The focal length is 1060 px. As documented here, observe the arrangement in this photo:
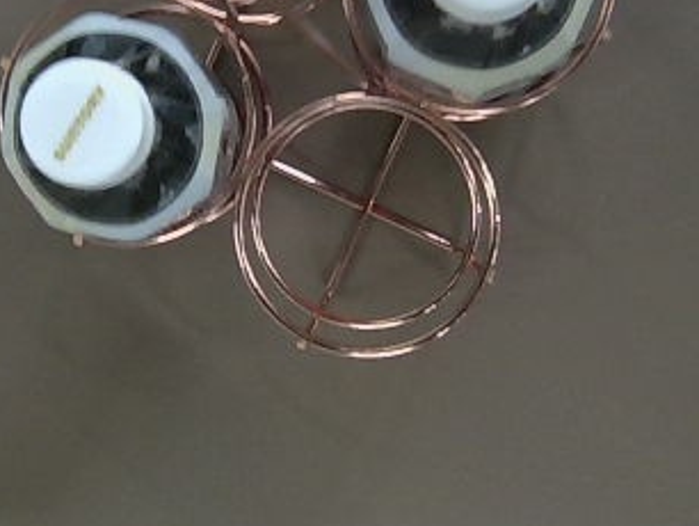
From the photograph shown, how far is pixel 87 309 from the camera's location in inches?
17.05

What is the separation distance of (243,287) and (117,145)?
0.520 ft

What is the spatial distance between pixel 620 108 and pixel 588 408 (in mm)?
118

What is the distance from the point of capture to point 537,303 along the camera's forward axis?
427 mm

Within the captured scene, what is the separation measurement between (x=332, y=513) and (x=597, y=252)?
0.488 feet

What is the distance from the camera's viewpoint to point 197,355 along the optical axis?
434mm

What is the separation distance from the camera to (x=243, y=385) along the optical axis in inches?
17.10

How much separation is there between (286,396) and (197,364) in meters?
0.04

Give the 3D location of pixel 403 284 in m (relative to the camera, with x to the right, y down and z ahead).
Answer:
(0.021, 0.009, 0.428)

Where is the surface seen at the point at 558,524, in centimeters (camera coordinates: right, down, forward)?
(8.2, 10.3, 43.6)

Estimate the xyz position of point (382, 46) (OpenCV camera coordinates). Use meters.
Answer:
(0.009, -0.061, 0.298)

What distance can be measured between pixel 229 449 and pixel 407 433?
0.07 metres

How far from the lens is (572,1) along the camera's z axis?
0.898 ft

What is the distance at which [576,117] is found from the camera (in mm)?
419

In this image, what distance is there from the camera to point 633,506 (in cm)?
43.4

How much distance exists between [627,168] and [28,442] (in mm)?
266

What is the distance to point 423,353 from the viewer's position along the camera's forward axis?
1.413ft

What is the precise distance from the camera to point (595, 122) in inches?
16.48
